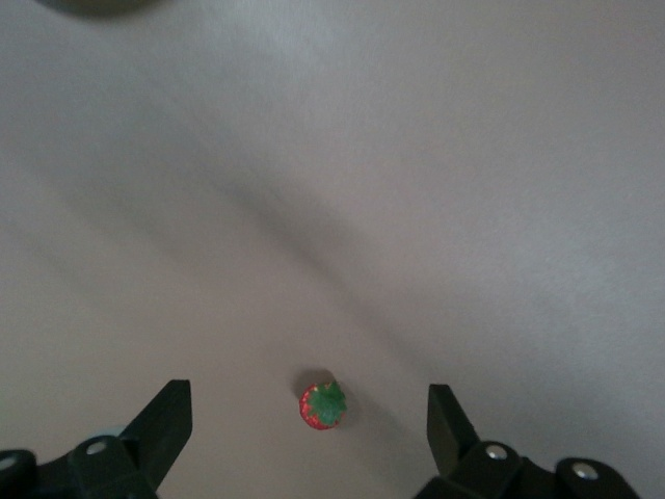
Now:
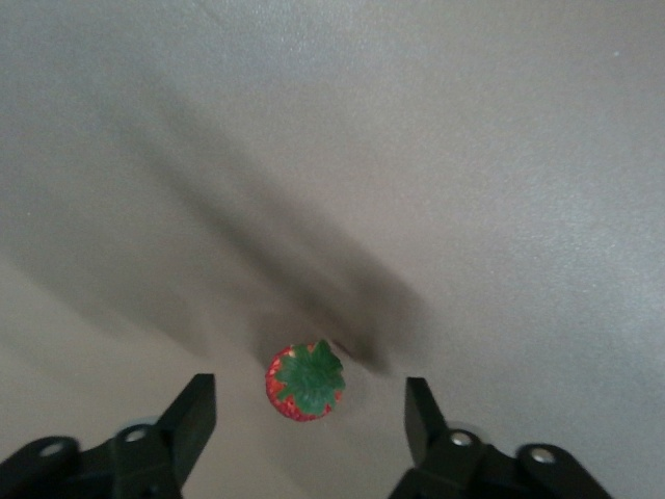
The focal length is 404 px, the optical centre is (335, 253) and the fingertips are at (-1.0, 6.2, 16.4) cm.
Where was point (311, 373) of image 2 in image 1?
[327, 401]
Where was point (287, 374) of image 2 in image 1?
[313, 401]
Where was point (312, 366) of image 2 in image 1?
[327, 396]
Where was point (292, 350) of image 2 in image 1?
[316, 387]
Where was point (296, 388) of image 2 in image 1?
[318, 409]
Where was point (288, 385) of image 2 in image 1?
[313, 407]
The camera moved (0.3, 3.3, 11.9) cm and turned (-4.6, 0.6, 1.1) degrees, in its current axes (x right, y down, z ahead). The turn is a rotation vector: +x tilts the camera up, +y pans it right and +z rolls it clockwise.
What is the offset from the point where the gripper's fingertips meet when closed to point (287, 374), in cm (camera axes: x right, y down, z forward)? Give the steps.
Same point in image 1: (313, 401)
Lens distortion: small
Without the rotation = (313, 401) rotated by (4.6, -0.6, -1.1) degrees = (312, 366)
Disparity in x = 312 − 287 = 25 px
Pixels from centre = 312 − 335 = -23 px
Depth = (focal length × move right − pixels from centre × move ahead) / disparity = (404 × 0.3 − (-23) × 11.9) / 25 = (121.2 − (-273.7)) / 25 = 394.9 / 25 = 15.8 cm
Right of the camera = (x − centre x) × depth / focal length = (287 − 335) × 15.8 / 404 = -1.9 cm
Down from the camera = (y − centre y) × depth / focal length = (374 − 253) × 15.8 / 404 = 4.7 cm
Offset = (right, down, depth) − fingertips = (-1.9, 4.7, 15.8) − (-1.0, 6.2, 16.4) = (-0.9, -1.5, -0.6) cm
Is that point where the fingertips would close? maybe
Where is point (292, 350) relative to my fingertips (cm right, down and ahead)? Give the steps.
Same point in image 1: (316, 387)
Lens distortion: small
Without the rotation = (316, 387) rotated by (4.6, -0.6, -1.1) degrees = (314, 352)
Disparity in x = 314 − 292 = 22 px
Pixels from centre = 314 − 335 = -21 px
Depth = (focal length × move right − pixels from centre × move ahead) / disparity = (404 × 0.3 − (-21) × 11.9) / 22 = (121.2 − (-249.9)) / 22 = 371.1 / 22 = 16.9 cm
Right of the camera = (x − centre x) × depth / focal length = (292 − 335) × 16.9 / 404 = -1.8 cm
Down from the camera = (y − centre y) × depth / focal length = (350 − 253) × 16.9 / 404 = 4.1 cm
Offset = (right, down, depth) − fingertips = (-1.8, 4.1, 16.9) − (-1.0, 6.2, 16.4) = (-0.8, -2.1, 0.5) cm
Is that point where the fingertips would close? no
